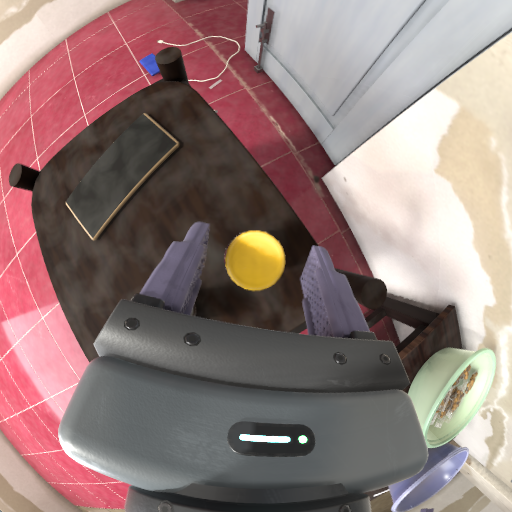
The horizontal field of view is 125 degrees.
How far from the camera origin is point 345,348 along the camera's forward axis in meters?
0.066

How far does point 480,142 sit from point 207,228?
1.199 feet

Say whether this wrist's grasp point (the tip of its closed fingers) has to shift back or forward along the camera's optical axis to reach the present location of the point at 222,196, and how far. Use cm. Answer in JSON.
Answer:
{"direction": "forward", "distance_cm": 9.1}

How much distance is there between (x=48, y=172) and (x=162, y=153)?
0.617 ft

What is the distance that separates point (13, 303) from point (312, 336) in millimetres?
1239

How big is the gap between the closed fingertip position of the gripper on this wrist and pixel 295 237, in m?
0.108

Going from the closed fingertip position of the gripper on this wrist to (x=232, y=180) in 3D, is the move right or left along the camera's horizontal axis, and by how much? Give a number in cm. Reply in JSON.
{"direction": "left", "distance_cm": 2.7}

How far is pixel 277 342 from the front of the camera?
0.209ft

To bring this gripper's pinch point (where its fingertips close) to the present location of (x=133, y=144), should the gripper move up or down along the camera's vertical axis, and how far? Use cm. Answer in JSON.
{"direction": "up", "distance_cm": 12.8}

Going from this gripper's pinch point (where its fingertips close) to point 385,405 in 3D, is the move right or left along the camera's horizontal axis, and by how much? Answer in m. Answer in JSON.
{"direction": "right", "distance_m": 0.034}

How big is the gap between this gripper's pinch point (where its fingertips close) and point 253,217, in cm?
10.2

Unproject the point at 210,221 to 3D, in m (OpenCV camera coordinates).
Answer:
(-0.048, -0.037, 0.244)

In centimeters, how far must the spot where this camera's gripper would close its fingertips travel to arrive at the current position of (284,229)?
10.5

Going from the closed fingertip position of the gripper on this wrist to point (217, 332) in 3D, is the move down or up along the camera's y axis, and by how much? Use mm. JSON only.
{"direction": "down", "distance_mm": 24}

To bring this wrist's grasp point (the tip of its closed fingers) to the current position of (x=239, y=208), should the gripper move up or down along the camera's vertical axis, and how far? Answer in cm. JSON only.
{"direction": "up", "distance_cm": 4.9}

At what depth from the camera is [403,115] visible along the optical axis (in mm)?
290

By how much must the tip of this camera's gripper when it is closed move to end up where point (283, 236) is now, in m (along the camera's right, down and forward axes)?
(0.028, -0.019, 0.097)

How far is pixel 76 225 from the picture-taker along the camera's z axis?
230mm

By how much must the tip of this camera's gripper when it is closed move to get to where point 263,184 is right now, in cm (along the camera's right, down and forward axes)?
(0.7, -7.6, 9.4)

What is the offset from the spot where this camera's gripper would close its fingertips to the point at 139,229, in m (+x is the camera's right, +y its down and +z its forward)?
(-0.131, -0.027, 0.084)
